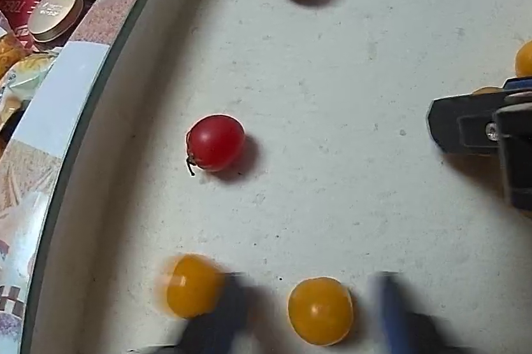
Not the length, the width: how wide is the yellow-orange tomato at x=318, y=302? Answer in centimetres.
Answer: Close to 2 centimeters.
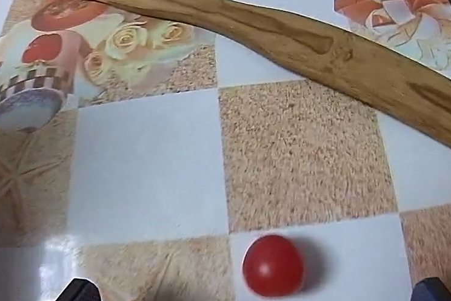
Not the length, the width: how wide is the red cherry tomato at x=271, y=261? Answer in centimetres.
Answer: Close to 2 centimeters.
